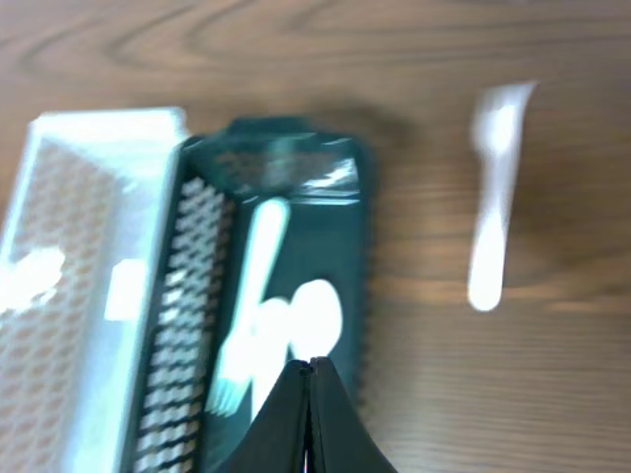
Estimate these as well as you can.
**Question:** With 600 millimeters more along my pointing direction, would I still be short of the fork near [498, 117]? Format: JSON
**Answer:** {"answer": false}

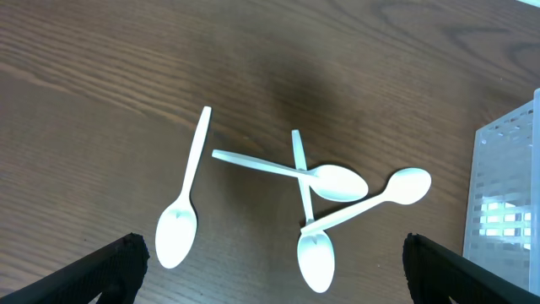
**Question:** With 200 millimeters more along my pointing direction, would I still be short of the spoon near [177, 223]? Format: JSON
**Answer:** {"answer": false}

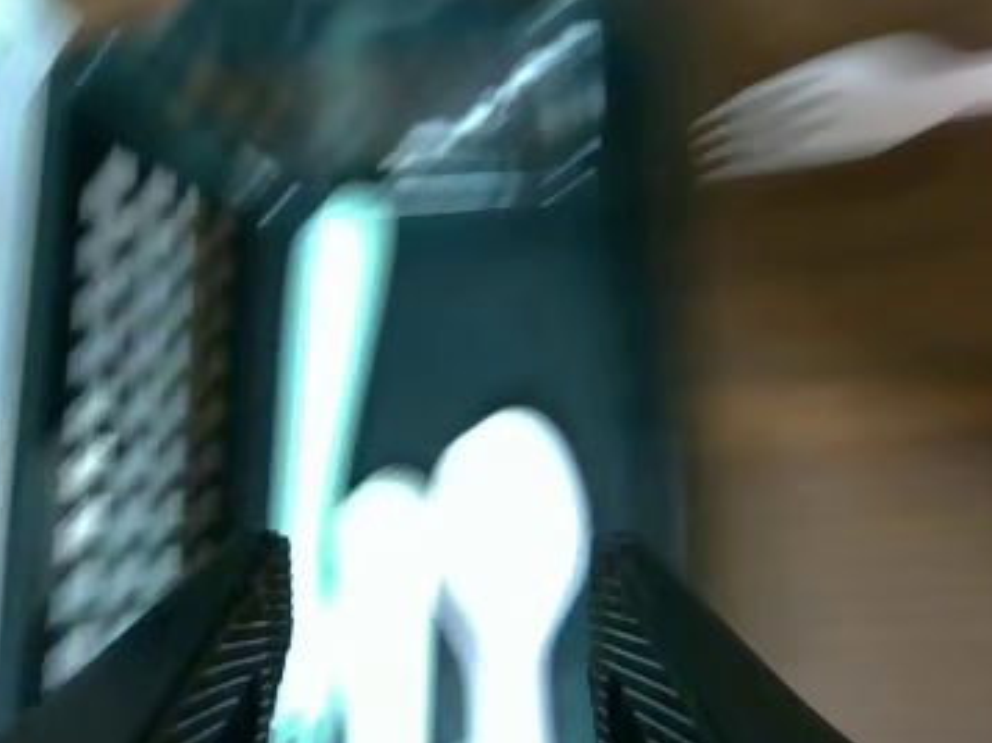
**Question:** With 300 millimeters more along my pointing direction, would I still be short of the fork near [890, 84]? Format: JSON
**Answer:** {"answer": false}

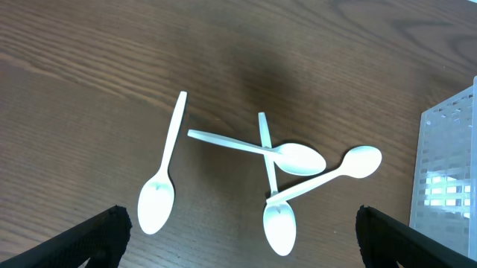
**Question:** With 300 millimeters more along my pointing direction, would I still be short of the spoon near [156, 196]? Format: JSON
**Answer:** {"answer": false}

